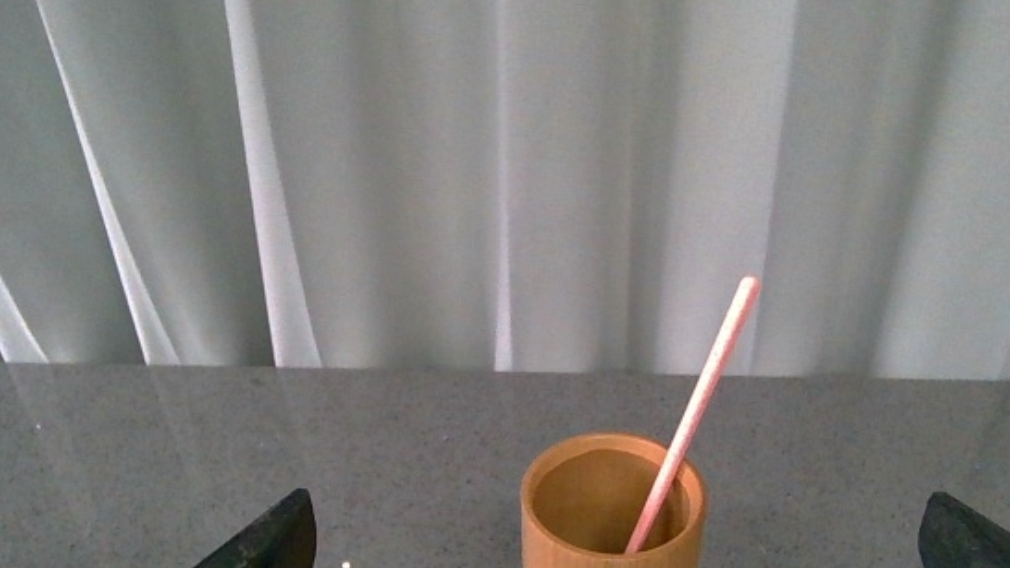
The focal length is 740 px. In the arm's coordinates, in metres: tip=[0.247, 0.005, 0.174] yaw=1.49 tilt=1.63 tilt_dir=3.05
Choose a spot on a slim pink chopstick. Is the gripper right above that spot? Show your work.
Slim pink chopstick: at (750, 289)
Spot straight below the gripper: below the image
Error right in the image ≈ 0.079 m
Error up in the image ≈ 0.206 m
Image right, in the arm's axes = (cos(yaw), sin(yaw)) = (cos(1.49), sin(1.49)) = (0.081, 0.997)
Image up, in the arm's axes = (-sin(yaw), cos(yaw)) = (-0.997, 0.081)
Move = error right * image right + error up * image up = 0.079 * (0.081, 0.997) + 0.206 * (-0.997, 0.081) = (-0.199, 0.095) m
New position = tip + move = (0.247, 0.005) + (-0.199, 0.095) = (0.048, 0.100) m
Length of the move = sqrt((-0.199)^2 + 0.095^2) = 0.221 m
Lined up (within 0.02 m)? 0.221 >= 0.02, so no
